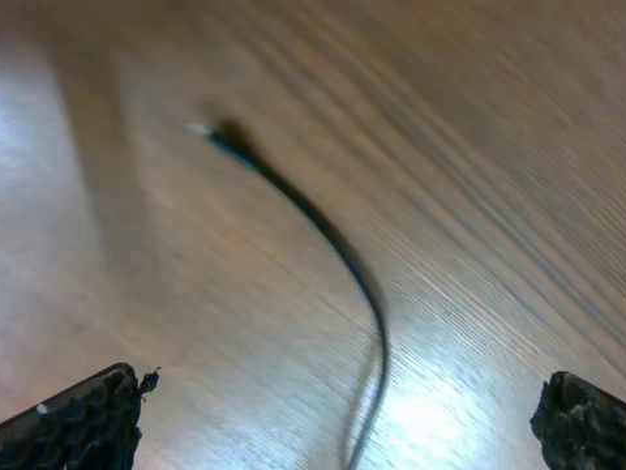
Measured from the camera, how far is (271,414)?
25.6 cm

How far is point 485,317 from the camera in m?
0.212

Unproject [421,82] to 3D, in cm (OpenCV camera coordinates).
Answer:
(4.7, -6.6, 18.0)

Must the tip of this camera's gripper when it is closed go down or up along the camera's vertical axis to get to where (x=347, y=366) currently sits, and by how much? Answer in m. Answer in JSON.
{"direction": "down", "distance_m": 0.039}

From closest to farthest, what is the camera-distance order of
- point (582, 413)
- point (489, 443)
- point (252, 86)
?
point (582, 413) → point (252, 86) → point (489, 443)

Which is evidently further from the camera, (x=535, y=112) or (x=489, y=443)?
(x=489, y=443)

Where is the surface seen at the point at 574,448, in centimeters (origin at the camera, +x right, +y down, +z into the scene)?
(5.2, 4.2, 7.9)

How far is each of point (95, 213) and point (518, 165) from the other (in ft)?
0.690

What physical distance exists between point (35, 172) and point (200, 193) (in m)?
0.087

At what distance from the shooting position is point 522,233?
19.4 centimetres

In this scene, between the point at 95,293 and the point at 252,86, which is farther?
the point at 95,293

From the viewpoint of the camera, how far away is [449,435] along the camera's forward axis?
0.241m

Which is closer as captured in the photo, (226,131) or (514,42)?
(514,42)

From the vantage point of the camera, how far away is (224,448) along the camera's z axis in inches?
10.69

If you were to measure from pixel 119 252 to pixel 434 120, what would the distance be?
6.90 inches

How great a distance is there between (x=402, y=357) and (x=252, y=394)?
92 mm

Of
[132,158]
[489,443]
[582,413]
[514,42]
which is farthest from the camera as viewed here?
[489,443]

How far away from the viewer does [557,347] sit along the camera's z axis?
8.31 inches

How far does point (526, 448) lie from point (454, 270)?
0.402ft

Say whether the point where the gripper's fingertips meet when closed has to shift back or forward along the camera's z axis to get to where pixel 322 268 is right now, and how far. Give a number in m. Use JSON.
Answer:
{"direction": "forward", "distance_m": 0.123}

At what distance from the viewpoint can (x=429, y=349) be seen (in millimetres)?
224

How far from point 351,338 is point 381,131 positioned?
0.111m

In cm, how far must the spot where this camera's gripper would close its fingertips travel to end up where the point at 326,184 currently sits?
12.2

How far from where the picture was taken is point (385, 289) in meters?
0.216

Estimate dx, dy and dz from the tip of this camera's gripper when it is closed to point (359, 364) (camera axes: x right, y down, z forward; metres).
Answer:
(0.019, 0.037, 0.139)

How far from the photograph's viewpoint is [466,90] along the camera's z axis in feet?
0.582

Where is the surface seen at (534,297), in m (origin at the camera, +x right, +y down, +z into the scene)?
(0.111, 0.031, 0.204)
